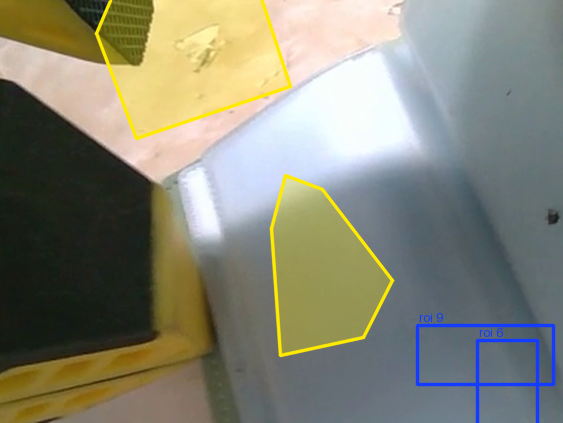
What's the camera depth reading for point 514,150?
approximately 10.1 centimetres
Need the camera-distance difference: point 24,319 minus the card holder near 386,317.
approximately -2.6 centimetres
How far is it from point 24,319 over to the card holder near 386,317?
approximately 6.6 centimetres
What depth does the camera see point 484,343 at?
approximately 10.9 centimetres
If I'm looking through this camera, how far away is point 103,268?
approximately 11.0 centimetres
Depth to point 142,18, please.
approximately 9.9 centimetres
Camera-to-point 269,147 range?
approximately 14.8 centimetres
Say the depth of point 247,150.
approximately 15.1 centimetres
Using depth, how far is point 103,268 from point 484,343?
approximately 7.2 centimetres
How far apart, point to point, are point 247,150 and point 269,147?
approximately 0.7 centimetres
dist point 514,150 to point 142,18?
approximately 6.6 centimetres
